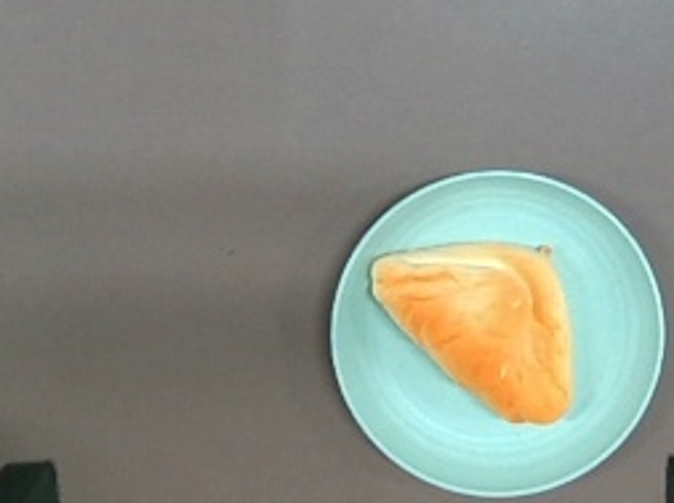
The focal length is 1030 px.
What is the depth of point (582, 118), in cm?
62.9
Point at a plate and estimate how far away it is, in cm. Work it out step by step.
Location: (406, 403)
Edges: (331, 334), (664, 334)
Span in pixels = 664 - 331 = 333 px
Physical span: about 20.1 cm
Depth = focal length * physical span / span in pixels = 1030 * 20.1 / 333 = 62.2 cm
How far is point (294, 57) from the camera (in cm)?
62.7
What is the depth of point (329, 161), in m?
0.630
